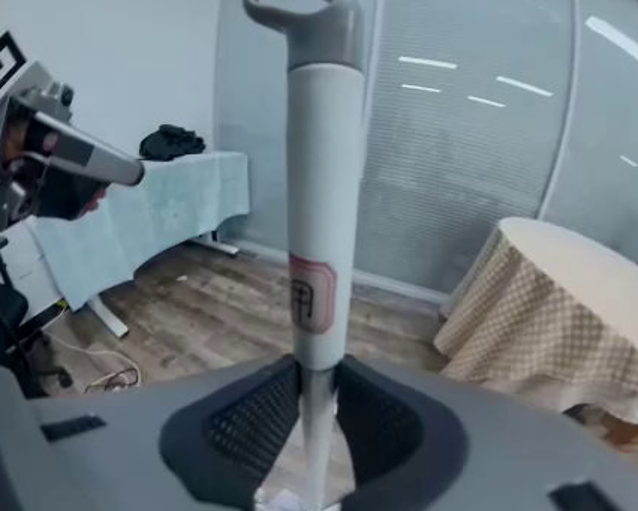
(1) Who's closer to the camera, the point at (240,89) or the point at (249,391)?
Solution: the point at (249,391)
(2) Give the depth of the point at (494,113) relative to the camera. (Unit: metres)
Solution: around 0.83 metres
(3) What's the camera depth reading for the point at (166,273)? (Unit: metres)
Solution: around 1.43 metres
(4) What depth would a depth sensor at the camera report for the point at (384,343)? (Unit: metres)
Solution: around 1.12 metres
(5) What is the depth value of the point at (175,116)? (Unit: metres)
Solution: around 1.22 metres
